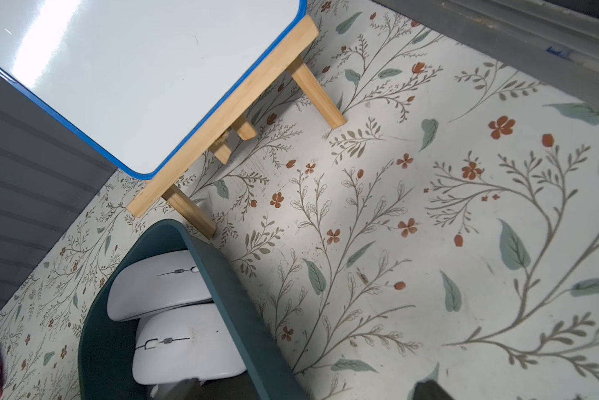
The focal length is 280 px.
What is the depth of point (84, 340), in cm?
28.1
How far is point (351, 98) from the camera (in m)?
0.284
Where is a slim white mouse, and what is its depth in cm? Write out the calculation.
Position in the image: (161, 283)
Endpoints: (147, 258), (161, 311)
Apparent size = √((161 - 147)² + (311 - 258)²) = 55 px
True size ≈ 5.4 cm
Depth = focal length · true size / apparent size = 280 · 5.4 / 55 = 27.5 cm
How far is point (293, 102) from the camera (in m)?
0.327
